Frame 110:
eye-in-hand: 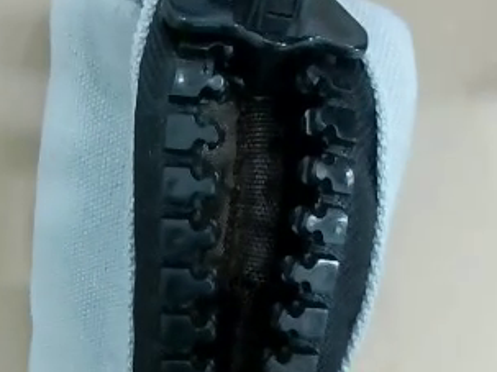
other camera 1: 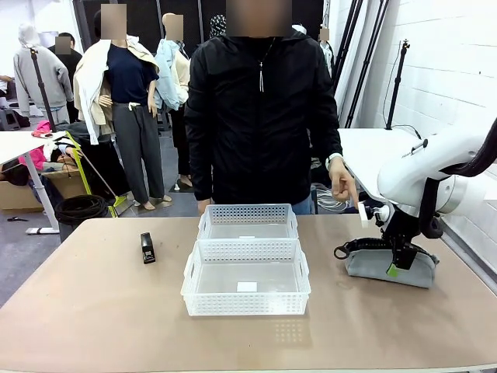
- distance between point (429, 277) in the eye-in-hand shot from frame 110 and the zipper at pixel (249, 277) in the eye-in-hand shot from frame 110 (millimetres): 115
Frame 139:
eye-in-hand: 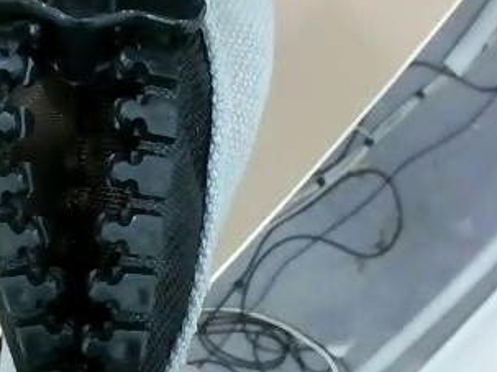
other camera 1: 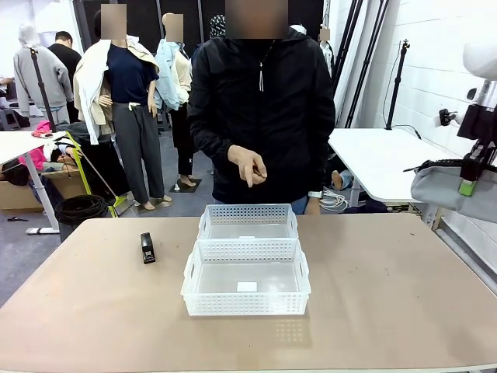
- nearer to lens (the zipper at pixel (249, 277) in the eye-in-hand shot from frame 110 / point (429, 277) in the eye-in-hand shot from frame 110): zipper at pixel (249, 277) in the eye-in-hand shot from frame 110
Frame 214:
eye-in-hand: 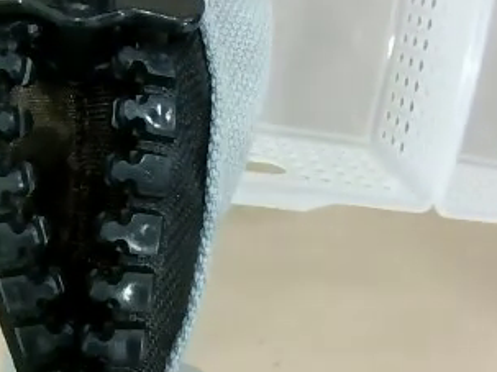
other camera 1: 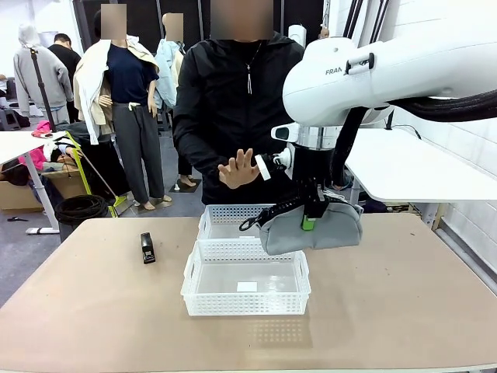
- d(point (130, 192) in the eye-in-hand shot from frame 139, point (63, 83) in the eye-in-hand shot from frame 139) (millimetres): 21
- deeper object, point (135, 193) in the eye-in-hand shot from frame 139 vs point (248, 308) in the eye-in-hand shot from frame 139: point (248, 308) in the eye-in-hand shot from frame 139
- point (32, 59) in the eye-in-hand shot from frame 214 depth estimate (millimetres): 81
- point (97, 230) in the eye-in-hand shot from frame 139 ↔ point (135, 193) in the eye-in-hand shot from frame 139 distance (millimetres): 8
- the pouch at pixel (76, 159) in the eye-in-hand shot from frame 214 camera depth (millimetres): 83
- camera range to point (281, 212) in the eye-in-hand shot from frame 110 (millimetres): 101
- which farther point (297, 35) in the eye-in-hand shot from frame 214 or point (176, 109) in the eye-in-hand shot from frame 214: point (297, 35) in the eye-in-hand shot from frame 214
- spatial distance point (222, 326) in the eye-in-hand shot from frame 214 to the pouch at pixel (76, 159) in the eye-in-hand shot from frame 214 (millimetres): 335
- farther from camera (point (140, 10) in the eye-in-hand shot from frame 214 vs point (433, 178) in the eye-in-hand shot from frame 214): point (433, 178) in the eye-in-hand shot from frame 214
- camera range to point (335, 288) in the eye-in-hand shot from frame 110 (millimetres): 97
